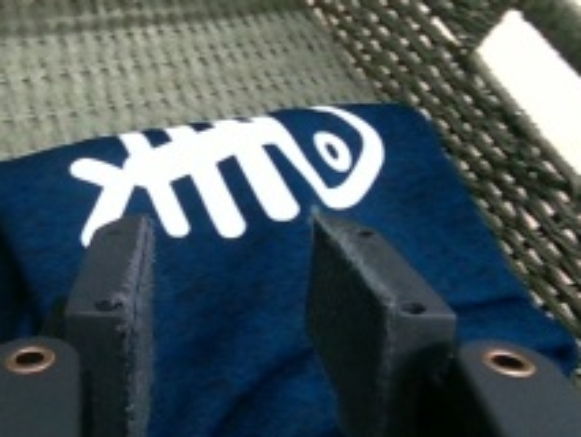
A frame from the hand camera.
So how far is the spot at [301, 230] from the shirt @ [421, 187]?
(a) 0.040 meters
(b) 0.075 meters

b

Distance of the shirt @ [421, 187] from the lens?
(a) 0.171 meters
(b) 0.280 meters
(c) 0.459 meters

b

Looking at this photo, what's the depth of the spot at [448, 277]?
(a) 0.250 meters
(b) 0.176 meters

a

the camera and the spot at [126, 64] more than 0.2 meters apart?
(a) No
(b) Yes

b

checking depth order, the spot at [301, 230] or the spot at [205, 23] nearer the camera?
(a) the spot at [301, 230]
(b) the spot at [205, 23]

a

